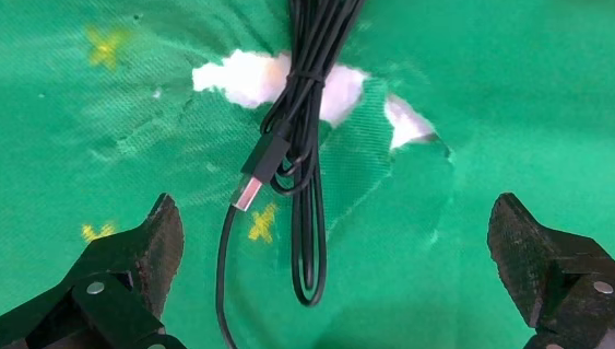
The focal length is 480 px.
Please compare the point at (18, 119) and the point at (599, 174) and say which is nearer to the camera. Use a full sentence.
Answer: Comparing the point at (18, 119) and the point at (599, 174), the smaller distance from the camera belongs to the point at (18, 119).
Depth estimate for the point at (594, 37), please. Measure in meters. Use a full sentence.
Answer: Looking through the camera, the point at (594, 37) is about 0.228 meters away.
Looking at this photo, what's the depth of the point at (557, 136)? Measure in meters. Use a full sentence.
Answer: Looking through the camera, the point at (557, 136) is about 0.225 meters away.
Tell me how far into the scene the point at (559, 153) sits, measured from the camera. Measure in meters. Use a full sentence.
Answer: From the lens, the point at (559, 153) is about 0.227 meters away.
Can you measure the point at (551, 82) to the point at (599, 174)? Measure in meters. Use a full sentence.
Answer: The actual distance between the point at (551, 82) and the point at (599, 174) is close to 0.054 meters.
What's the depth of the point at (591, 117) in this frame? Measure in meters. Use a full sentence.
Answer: The depth of the point at (591, 117) is 0.230 meters.
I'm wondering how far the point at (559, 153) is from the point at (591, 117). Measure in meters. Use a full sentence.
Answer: The vector from the point at (591, 117) to the point at (559, 153) has a length of 0.025 meters.
